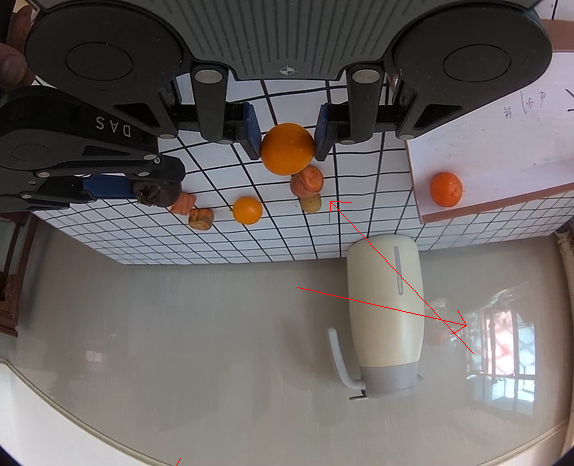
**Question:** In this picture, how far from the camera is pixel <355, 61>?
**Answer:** The estimated depth of pixel <355, 61> from the camera is 2 inches.

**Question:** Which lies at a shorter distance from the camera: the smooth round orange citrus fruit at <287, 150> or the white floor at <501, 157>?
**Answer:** Measured from the camera, the closer of the smooth round orange citrus fruit at <287, 150> and the white floor at <501, 157> is the smooth round orange citrus fruit.

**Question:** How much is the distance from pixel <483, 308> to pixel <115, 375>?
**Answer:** A string stretched from pixel <483, 308> to pixel <115, 375> would measure 36 inches.

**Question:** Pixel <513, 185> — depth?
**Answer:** Judging by eye, pixel <513, 185> is 9 inches from the camera.

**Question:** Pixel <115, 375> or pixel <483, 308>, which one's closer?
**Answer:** Of pixel <483, 308> and pixel <115, 375>, the shallower in depth is pixel <483, 308>.

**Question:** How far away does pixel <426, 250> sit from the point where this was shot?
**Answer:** Judging by eye, pixel <426, 250> is 21 inches from the camera.

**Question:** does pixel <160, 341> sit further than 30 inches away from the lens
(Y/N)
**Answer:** N

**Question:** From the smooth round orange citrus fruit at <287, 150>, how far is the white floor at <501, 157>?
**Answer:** The vector from the smooth round orange citrus fruit at <287, 150> to the white floor at <501, 157> has a length of 10 inches.

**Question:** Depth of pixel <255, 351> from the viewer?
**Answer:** Pixel <255, 351> appears at a camera distance of 20 inches.

